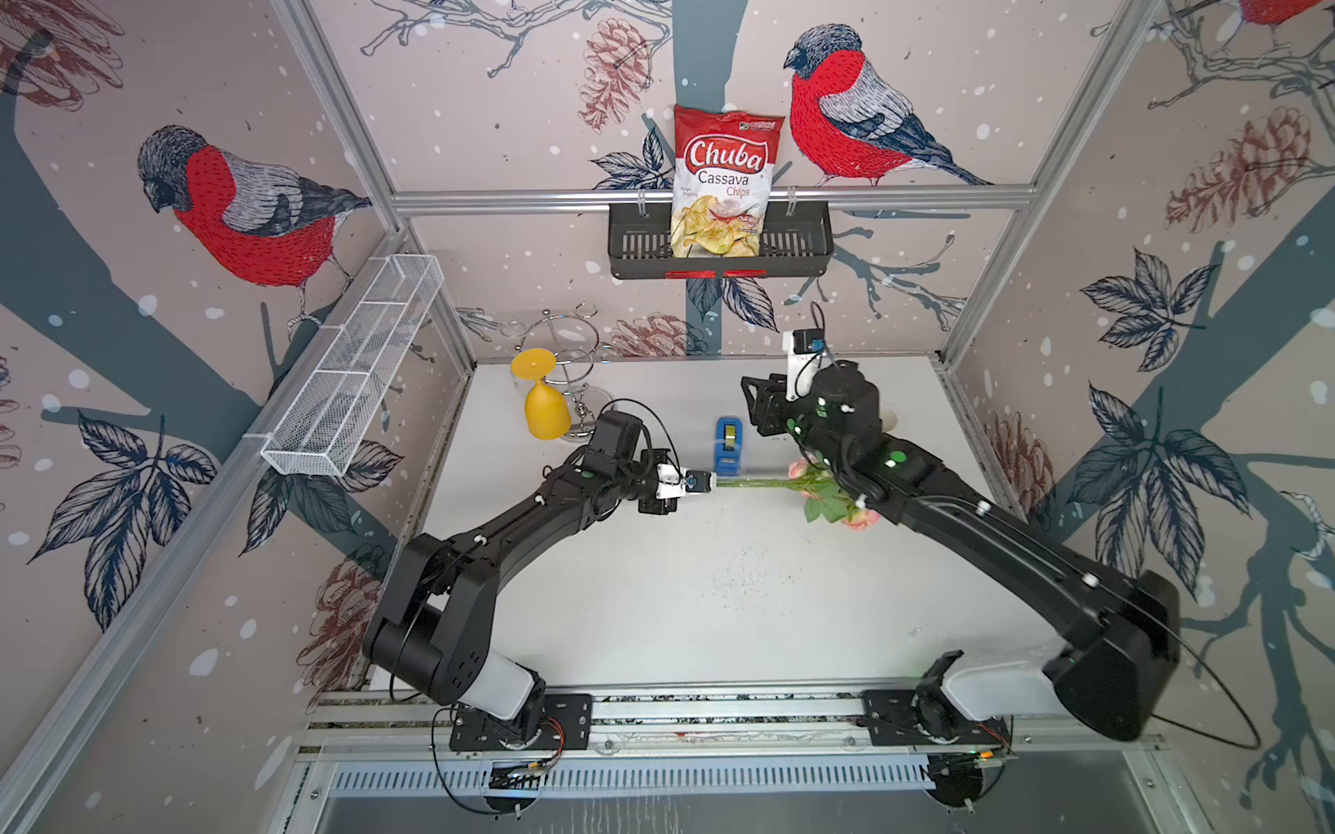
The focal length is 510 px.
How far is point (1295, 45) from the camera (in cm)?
54.4
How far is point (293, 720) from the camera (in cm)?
73.3
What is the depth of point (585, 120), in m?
0.873
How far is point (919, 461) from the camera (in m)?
0.546
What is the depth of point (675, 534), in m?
0.942
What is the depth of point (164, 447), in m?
0.560
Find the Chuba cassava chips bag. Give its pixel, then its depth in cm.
(722, 162), 84.4 cm
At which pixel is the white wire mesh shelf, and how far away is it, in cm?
(319, 434), 70.7 cm
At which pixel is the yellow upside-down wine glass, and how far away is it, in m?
(547, 413), 0.939 m
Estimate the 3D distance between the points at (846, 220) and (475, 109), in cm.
70.8
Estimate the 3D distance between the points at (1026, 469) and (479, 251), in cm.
119.9
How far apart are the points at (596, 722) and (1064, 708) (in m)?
0.597
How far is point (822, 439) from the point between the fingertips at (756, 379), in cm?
18.1
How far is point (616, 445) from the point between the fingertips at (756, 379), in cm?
23.0
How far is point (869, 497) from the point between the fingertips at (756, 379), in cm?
26.9
